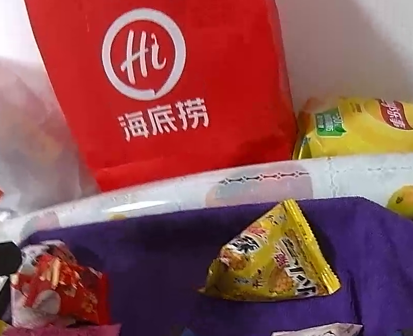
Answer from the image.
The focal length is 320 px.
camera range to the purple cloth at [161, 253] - 10.0 in
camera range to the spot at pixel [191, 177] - 10.8 in
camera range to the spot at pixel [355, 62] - 13.2 in
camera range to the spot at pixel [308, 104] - 13.3 in
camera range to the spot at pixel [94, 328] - 7.7 in
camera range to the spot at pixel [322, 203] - 8.3 in
